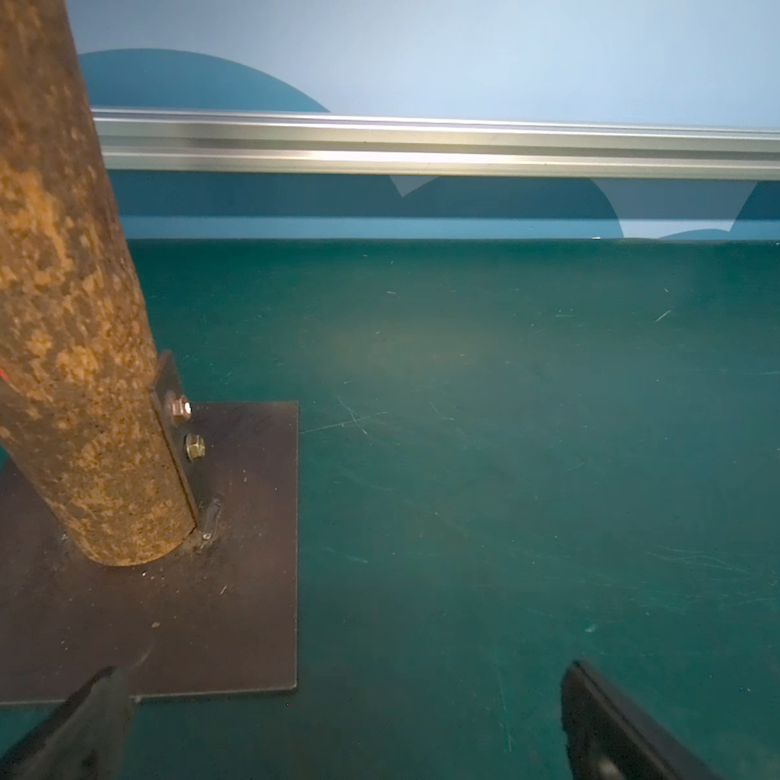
Is the dark metal base plate near 132,609 to your left, gripper-wise? (Y/N)
Y

